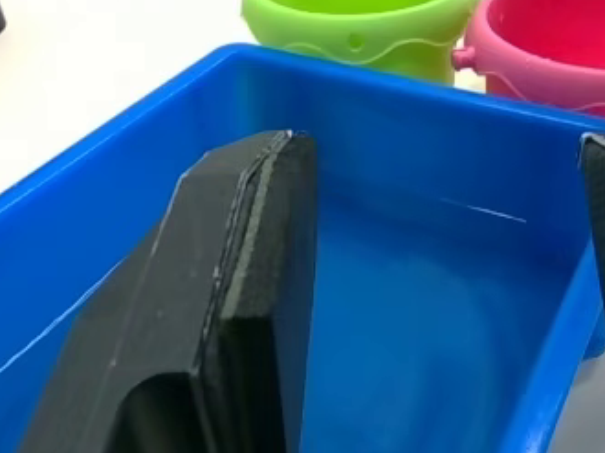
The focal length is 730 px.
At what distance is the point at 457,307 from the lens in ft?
0.935

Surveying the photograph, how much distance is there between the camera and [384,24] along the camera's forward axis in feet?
1.095

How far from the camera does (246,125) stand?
357 millimetres

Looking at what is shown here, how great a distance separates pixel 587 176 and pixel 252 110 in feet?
0.908

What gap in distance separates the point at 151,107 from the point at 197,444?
0.857 ft

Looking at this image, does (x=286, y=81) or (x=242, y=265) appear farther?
(x=286, y=81)

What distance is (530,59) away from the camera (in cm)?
28.7

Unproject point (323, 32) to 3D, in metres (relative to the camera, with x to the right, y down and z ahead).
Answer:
(0.010, -0.092, 0.337)

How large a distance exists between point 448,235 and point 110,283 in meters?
0.266

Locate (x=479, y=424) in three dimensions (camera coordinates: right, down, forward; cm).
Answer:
(6.0, 6.7, 24.1)

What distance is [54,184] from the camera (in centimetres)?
27.5

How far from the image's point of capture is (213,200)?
69 mm

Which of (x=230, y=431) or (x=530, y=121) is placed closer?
(x=230, y=431)

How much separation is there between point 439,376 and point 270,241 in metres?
0.208

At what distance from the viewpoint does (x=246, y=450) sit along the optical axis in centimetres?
6.6

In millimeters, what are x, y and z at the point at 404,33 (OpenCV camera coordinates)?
(48, -92, 336)

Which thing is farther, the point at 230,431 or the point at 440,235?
the point at 440,235

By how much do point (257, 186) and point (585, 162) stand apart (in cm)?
4.5

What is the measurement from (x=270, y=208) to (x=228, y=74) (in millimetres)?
282

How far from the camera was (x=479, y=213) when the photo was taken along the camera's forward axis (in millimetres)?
304

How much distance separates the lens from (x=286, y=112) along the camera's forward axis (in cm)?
34.6
